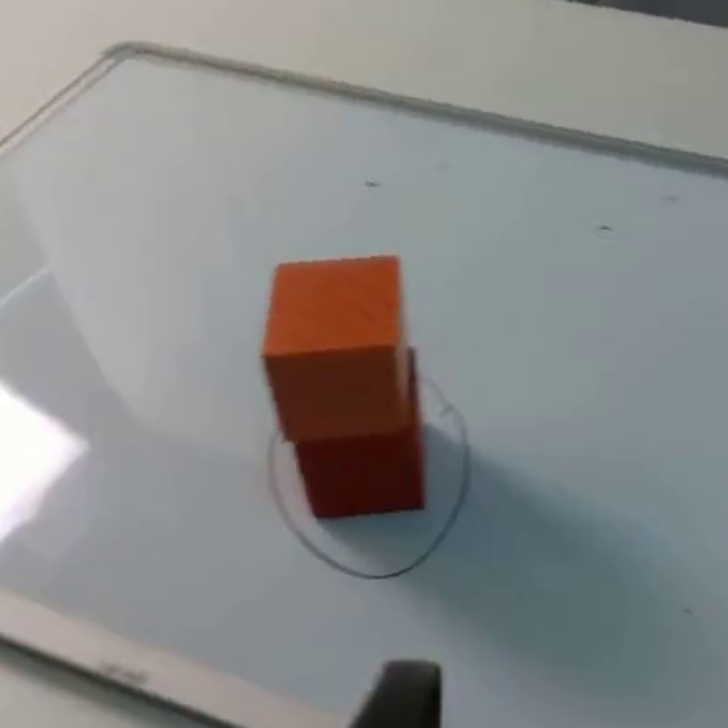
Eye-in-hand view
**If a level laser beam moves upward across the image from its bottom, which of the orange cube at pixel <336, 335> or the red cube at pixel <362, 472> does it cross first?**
the red cube

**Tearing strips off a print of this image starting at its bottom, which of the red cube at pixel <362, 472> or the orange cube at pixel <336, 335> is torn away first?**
the red cube

